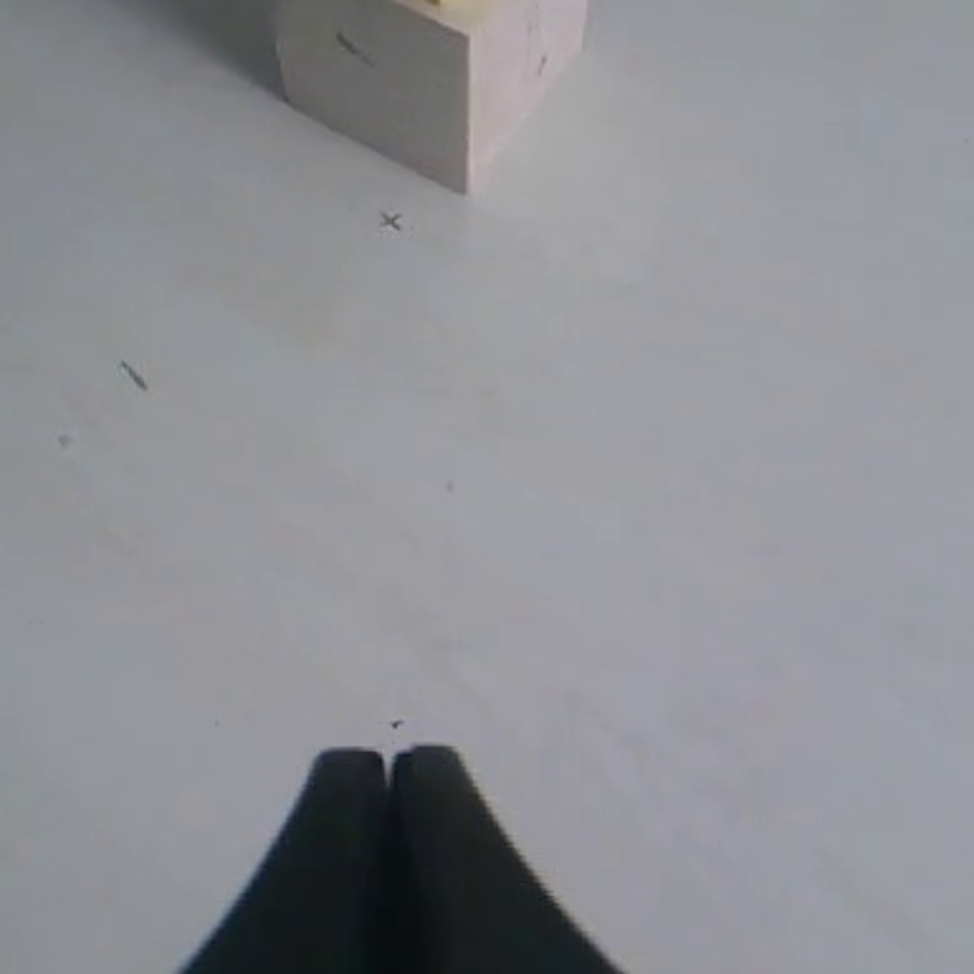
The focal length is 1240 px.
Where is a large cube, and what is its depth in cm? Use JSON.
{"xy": [428, 59], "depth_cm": 39.8}
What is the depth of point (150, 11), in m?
0.49
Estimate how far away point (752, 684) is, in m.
0.37
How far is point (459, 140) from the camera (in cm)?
42.4
